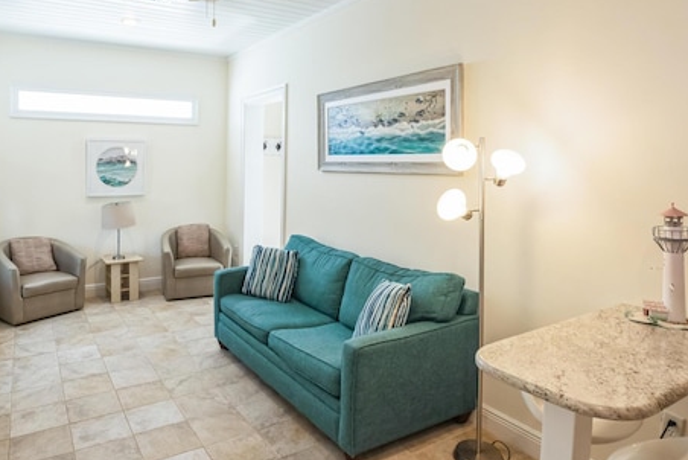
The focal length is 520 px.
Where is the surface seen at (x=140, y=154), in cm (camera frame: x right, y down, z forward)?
(-232, -86, 580)

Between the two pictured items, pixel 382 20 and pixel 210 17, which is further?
pixel 210 17

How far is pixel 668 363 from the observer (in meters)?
1.66

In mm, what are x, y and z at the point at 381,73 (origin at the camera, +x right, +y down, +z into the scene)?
(249, -1077, 3728)

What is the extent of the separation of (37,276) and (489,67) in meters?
4.41

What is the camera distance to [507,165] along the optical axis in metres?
2.55

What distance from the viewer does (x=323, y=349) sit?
2886mm

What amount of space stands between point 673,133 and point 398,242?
174 cm

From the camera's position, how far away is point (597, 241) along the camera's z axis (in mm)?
2497

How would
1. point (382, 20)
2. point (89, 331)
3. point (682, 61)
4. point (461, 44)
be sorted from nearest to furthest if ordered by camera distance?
point (682, 61)
point (461, 44)
point (382, 20)
point (89, 331)

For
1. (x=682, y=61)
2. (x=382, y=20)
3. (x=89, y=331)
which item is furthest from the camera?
(x=89, y=331)

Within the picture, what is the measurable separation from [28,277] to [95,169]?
1.40 meters

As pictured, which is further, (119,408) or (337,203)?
(337,203)

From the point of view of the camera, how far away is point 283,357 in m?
3.04

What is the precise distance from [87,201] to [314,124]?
280cm

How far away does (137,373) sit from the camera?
3581 mm

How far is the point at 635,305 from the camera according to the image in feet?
7.68

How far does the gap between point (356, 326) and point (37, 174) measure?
4.11 m

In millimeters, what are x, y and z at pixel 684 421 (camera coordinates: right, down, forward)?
(1382, 785, 2190)

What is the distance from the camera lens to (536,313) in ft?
9.05

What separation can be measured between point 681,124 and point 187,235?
196 inches

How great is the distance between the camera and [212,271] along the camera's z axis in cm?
572
